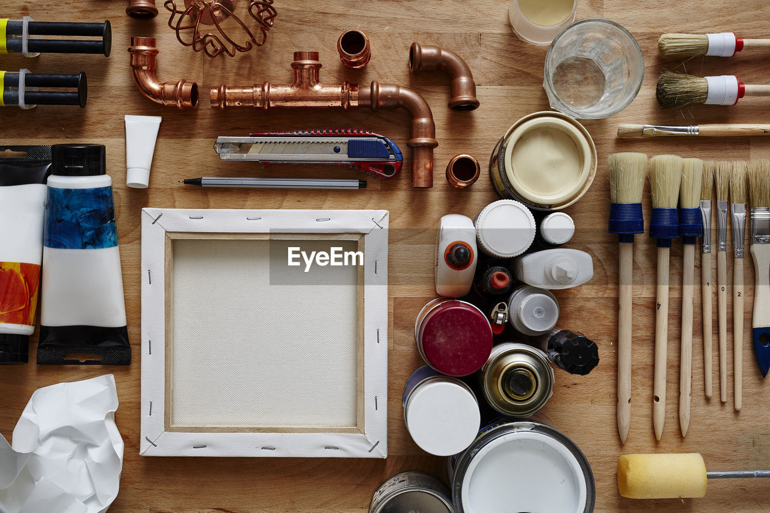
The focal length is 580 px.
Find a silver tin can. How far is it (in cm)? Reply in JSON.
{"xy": [412, 494], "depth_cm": 44.0}
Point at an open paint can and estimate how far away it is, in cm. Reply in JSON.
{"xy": [544, 161], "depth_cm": 45.1}
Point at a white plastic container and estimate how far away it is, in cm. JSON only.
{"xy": [440, 412], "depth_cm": 42.2}
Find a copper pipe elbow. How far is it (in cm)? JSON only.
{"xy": [418, 124], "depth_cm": 46.1}
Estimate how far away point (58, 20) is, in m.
0.478
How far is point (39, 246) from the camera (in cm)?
47.3
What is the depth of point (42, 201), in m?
0.471
